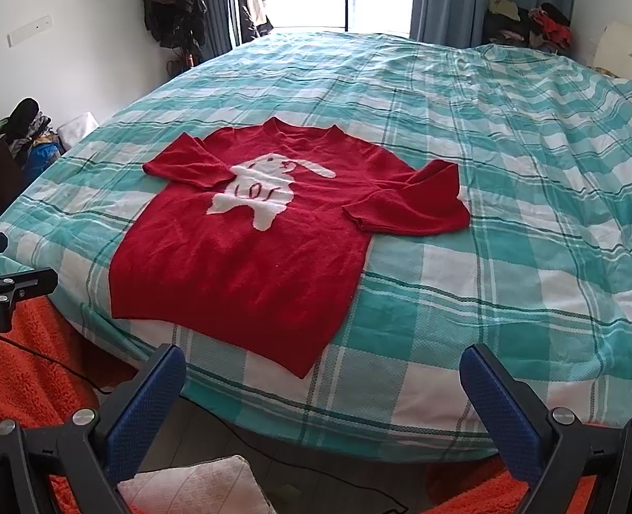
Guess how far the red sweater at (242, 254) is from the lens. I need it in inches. Maybe 15.4 in.
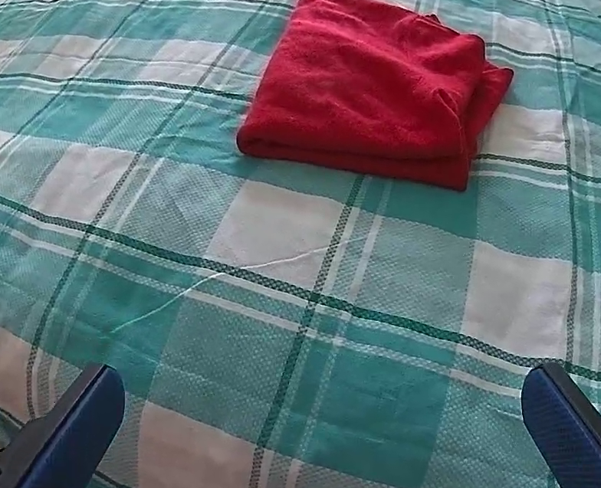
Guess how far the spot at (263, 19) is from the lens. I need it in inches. Maybe 18.9 in.
